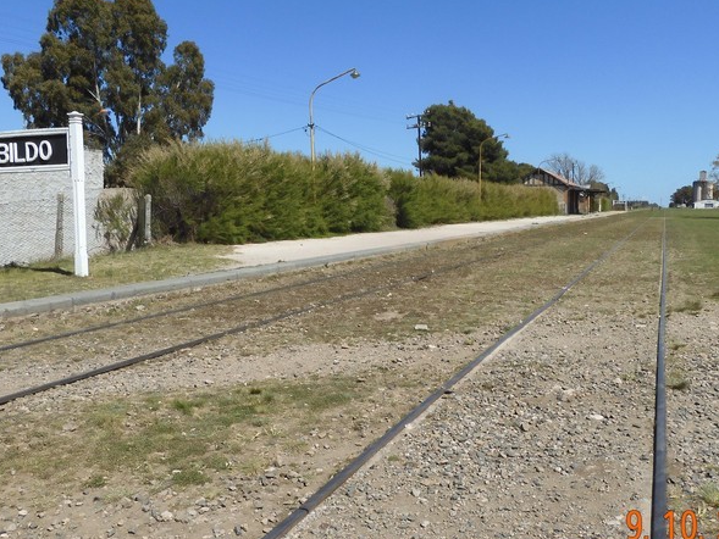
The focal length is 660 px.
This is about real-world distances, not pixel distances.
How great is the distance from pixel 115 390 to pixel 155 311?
14.2 ft

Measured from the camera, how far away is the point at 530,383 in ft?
18.9

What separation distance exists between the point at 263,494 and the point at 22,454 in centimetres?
171

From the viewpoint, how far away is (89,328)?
8.39m

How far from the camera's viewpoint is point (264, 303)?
1058cm

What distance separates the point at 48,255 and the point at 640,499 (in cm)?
1519

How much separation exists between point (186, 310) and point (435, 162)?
66226mm

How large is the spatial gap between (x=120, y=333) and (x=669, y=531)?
6638 millimetres

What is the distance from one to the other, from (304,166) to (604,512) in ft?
76.2

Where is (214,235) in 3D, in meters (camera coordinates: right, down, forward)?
(-4.60, -1.07, 20.83)

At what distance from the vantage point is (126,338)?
7836 millimetres

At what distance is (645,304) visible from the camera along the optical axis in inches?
398

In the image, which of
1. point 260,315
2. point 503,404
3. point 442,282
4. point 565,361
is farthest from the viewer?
point 442,282

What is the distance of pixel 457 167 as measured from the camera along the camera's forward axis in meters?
73.0

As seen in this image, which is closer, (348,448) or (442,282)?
(348,448)

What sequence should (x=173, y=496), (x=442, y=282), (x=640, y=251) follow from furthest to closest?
(x=640, y=251)
(x=442, y=282)
(x=173, y=496)

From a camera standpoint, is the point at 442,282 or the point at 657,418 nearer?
the point at 657,418

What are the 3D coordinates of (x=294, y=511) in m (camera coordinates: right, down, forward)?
(-0.33, 1.22, 3.37)

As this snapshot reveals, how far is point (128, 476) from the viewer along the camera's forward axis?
3.85 m

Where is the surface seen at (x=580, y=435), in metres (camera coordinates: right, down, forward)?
(1.48, 1.12, 4.49)

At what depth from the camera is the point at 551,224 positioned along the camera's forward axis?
46.8 m

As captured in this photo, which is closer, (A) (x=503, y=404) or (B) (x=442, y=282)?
(A) (x=503, y=404)

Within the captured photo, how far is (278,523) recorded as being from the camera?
328 cm
